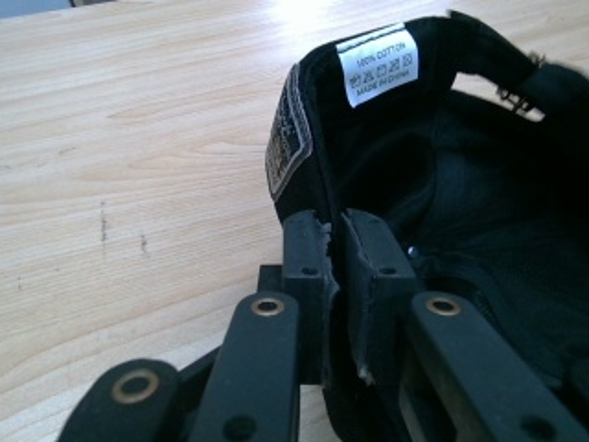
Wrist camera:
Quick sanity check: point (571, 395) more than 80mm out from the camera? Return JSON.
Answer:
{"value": false}
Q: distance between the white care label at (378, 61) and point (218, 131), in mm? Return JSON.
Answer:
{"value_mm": 142}
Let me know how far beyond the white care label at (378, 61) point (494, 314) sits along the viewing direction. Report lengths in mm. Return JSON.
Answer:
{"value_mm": 29}
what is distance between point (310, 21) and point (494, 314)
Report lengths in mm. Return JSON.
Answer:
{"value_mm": 297}
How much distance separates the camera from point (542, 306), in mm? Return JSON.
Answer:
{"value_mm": 191}
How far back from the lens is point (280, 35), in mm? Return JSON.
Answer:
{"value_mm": 347}
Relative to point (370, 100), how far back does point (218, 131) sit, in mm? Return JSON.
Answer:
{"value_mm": 104}
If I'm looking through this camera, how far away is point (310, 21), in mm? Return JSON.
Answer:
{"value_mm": 363}
